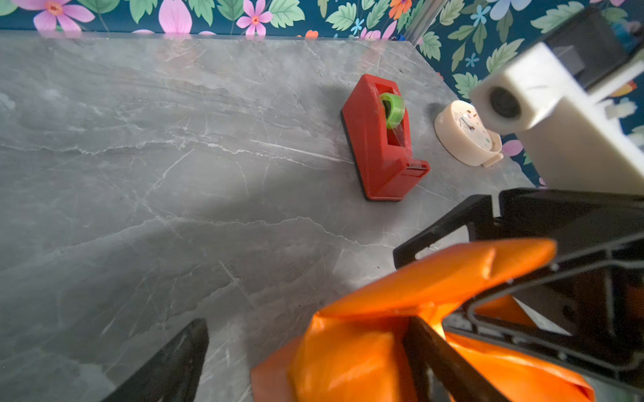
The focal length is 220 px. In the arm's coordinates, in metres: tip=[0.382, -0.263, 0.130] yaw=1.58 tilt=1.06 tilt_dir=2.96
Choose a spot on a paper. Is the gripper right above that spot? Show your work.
Paper: pixel (347, 358)
Where the gripper would land: (307, 332)
Error right in the picture ≈ 0.012 m
Error up in the picture ≈ -0.009 m
Picture right, in the arm's axes = (cos(yaw), sin(yaw)) = (cos(1.58), sin(1.58)) = (-0.009, 1.000)
Picture up, in the arm's axes = (-sin(yaw), cos(yaw)) = (-1.000, -0.009)
Move = error right × picture right + error up × picture up = 0.012 × (-0.009, 1.000) + (-0.009) × (-1.000, -0.009) = (0.009, 0.012) m
New position = tip + move = (0.382, -0.263) + (0.009, 0.012) = (0.391, -0.251) m
Length of the move = √(0.009² + 0.012²) = 0.015 m
Lined up (within 0.02 m)? 0.015 < 0.02, so yes
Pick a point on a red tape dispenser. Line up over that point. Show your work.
Red tape dispenser: pixel (379, 146)
Where the gripper would land: (307, 332)
Error right in the picture ≈ 0.115 m
Error up in the picture ≈ 0.195 m
Picture right, in the arm's axes = (cos(yaw), sin(yaw)) = (cos(1.58), sin(1.58)) = (-0.009, 1.000)
Picture up, in the arm's axes = (-sin(yaw), cos(yaw)) = (-1.000, -0.009)
Move = error right × picture right + error up × picture up = 0.115 × (-0.009, 1.000) + 0.195 × (-1.000, -0.009) = (-0.196, 0.113) m
New position = tip + move = (0.382, -0.263) + (-0.196, 0.113) = (0.186, -0.150) m
Length of the move = √((-0.196)² + 0.113²) = 0.226 m
Lined up before the move (within 0.02 m)? 0.226 ≥ 0.02, so no
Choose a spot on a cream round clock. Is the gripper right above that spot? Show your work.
Cream round clock: pixel (463, 135)
Where the gripper would land: (307, 332)
Error right in the picture ≈ 0.320 m
Error up in the picture ≈ 0.300 m
Picture right, in the arm's axes = (cos(yaw), sin(yaw)) = (cos(1.58), sin(1.58)) = (-0.009, 1.000)
Picture up, in the arm's axes = (-sin(yaw), cos(yaw)) = (-1.000, -0.009)
Move = error right × picture right + error up × picture up = 0.320 × (-0.009, 1.000) + 0.300 × (-1.000, -0.009) = (-0.303, 0.317) m
New position = tip + move = (0.382, -0.263) + (-0.303, 0.317) = (0.079, 0.054) m
Length of the move = √((-0.303)² + 0.317²) = 0.439 m
Lined up (within 0.02 m)? 0.439 ≥ 0.02, so no
